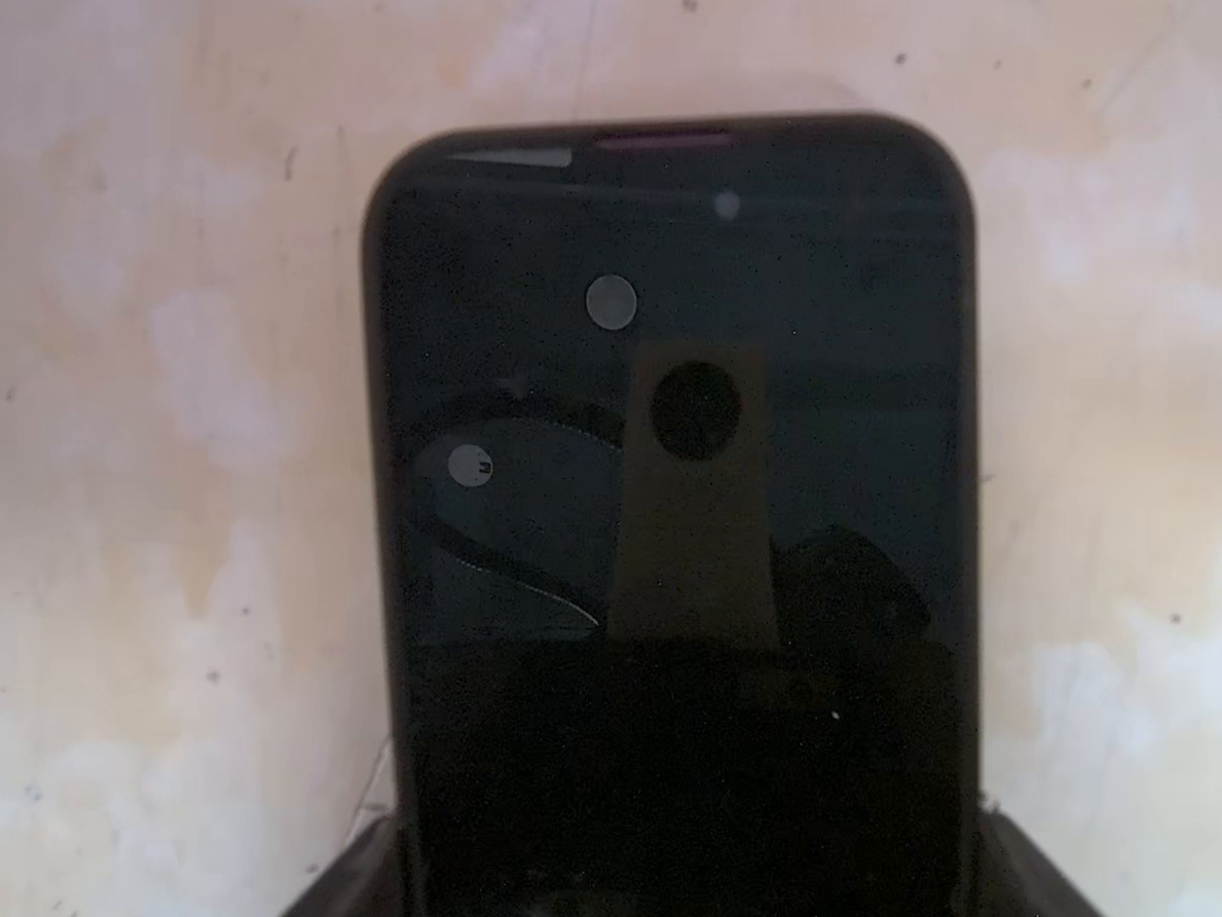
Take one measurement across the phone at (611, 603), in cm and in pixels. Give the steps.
Physical size ≈ 7.6 cm
Edge pixels: (386, 606), (978, 600)
Size in the image = √((978 − 386)² + (606 − 600)²) = 592 px
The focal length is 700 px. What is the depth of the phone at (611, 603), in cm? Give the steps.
Depth = focal length × physical size / size in the image = 700 × 7.6 / 592 = 9.0 cm
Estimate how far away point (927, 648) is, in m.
0.09
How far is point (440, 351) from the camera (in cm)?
8.8
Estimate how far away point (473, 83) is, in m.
0.09
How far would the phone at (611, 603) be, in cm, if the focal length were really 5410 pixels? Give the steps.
Depth = focal length × physical size / size in the image = 5410 × 7.6 / 592 = 69.5 cm
